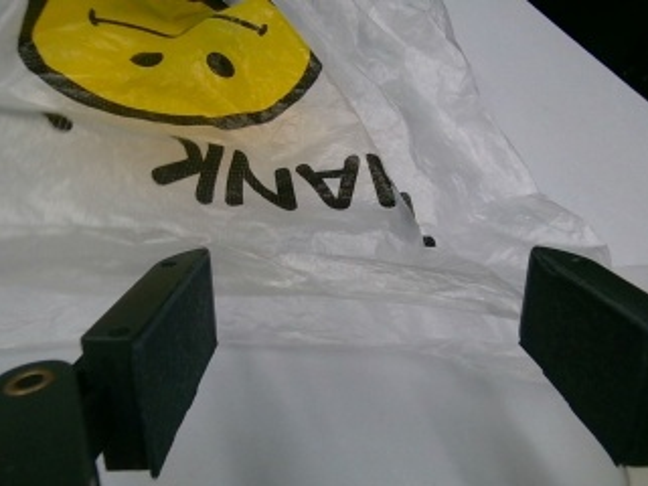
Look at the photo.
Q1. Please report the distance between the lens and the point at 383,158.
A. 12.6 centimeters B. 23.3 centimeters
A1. B. 23.3 centimeters

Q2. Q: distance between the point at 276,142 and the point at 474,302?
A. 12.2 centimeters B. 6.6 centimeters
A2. A. 12.2 centimeters

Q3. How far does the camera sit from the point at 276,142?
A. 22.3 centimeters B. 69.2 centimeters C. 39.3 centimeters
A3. A. 22.3 centimeters

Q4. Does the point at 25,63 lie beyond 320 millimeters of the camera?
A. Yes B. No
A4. B. No

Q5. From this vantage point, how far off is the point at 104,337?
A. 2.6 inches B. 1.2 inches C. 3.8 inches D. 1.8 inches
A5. A. 2.6 inches

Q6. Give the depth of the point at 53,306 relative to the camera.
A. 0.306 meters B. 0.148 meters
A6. B. 0.148 meters

